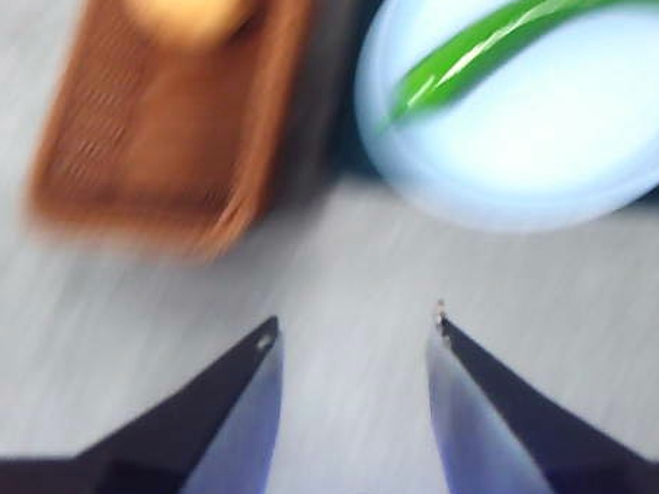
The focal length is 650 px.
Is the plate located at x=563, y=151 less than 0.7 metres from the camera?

yes

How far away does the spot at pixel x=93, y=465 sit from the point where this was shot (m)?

That's 0.060 metres.

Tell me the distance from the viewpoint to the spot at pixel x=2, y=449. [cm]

Depth: 49.4 centimetres.

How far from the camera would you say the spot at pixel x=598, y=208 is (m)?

Somewhere near 0.329 metres.

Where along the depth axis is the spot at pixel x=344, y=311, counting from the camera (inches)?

The spot at pixel x=344, y=311 sits about 15.2 inches away.

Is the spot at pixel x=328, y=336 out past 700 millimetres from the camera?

no

